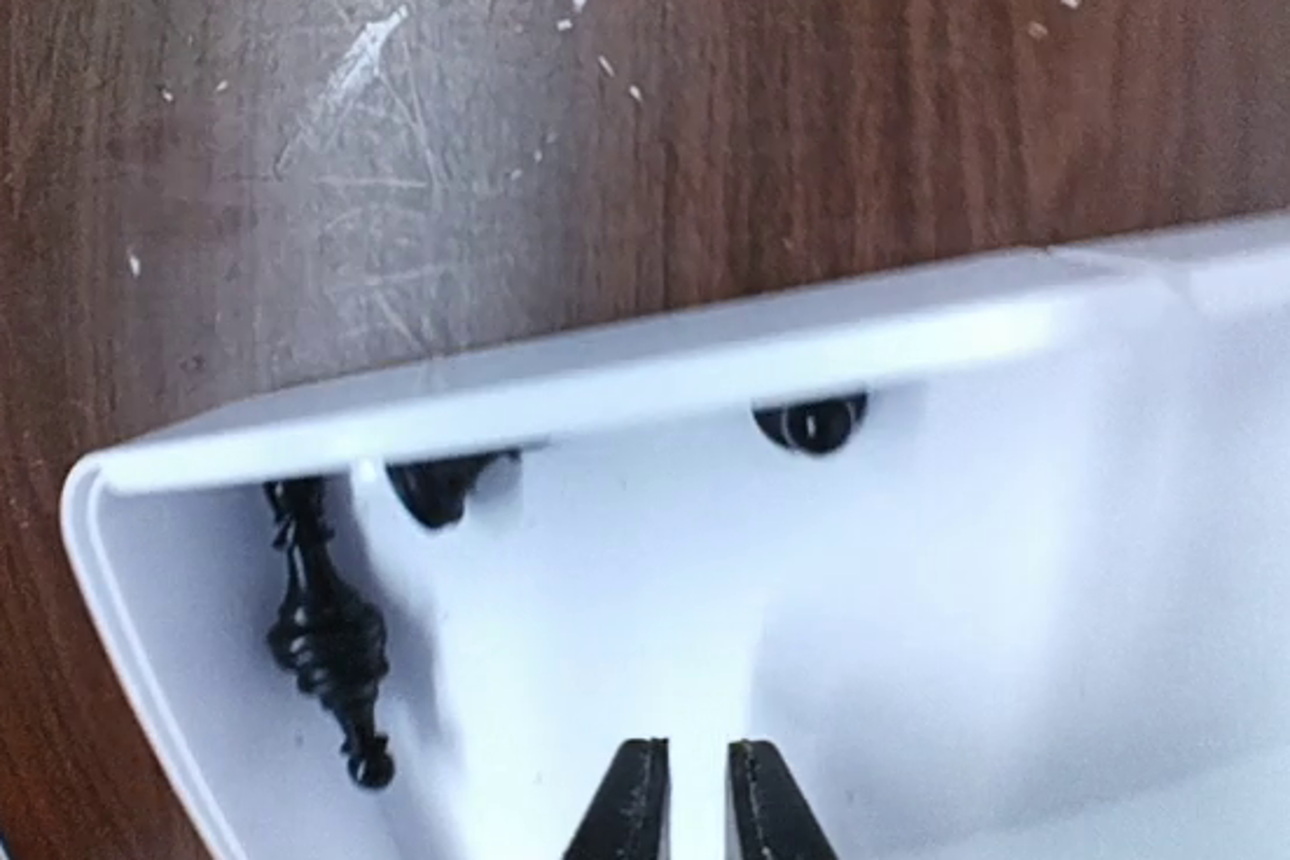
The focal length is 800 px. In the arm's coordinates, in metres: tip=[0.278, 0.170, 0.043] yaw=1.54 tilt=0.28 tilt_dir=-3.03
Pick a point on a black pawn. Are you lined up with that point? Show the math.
Black pawn: pixel (328, 639)
Spot straight below the gripper: (704, 676)
Offset right in the picture ~ -0.056 m
Offset up in the picture ~ 0.010 m
Picture right, in the arm's axes = (cos(yaw), sin(yaw)) = (cos(1.54), sin(1.54)) = (0.031, 1.000)
Picture up, in the arm's axes = (-sin(yaw), cos(yaw)) = (-1.000, 0.031)
Move = offset right * picture right + offset up * picture up = -0.056 * (0.031, 1.000) + 0.010 * (-1.000, 0.031) = (-0.012, -0.056) m
Target = tip + move = (0.278, 0.170) + (-0.012, -0.056) = (0.266, 0.114) m
Length of the move = sqrt((-0.012)**2 + (-0.056)**2) = 0.057 m
Lined up (within 0.02 m)? 0.057 >= 0.02, so no
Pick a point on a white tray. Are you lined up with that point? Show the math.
White tray: pixel (1071, 641)
Spot straight below the gripper: (704, 676)
Offset right in the picture ~ 0.061 m
Offset up in the picture ~ 0.004 m
Picture right, in the arm's axes = (cos(yaw), sin(yaw)) = (cos(1.54), sin(1.54)) = (0.031, 1.000)
Picture up, in the arm's axes = (-sin(yaw), cos(yaw)) = (-1.000, 0.031)
Move = offset right * picture right + offset up * picture up = 0.061 * (0.031, 1.000) + 0.004 * (-1.000, 0.031) = (-0.002, 0.061) m
Target = tip + move = (0.278, 0.170) + (-0.002, 0.061) = (0.276, 0.231) m
Length of the move = sqrt((-0.002)**2 + 0.061**2) = 0.061 m
Lined up (within 0.02 m)? 0.061 >= 0.02, so no
